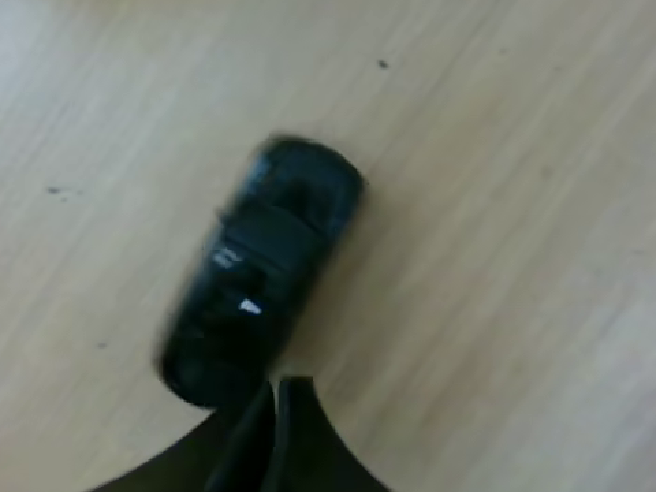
the surface at (309, 480) z distance from camera (cm): 7.0
the car near (260, 272) z distance from camera (cm): 12.2
the surface at (129, 421) z distance from camera (cm): 14.3
the surface at (513, 386) z distance from camera (cm): 12.9
the surface at (459, 41) z distance from camera (cm): 13.1
the surface at (26, 97) z distance from camera (cm): 14.7
depth at the surface at (12, 140) (cm): 14.8
camera range to the surface at (399, 483) (cm): 13.3
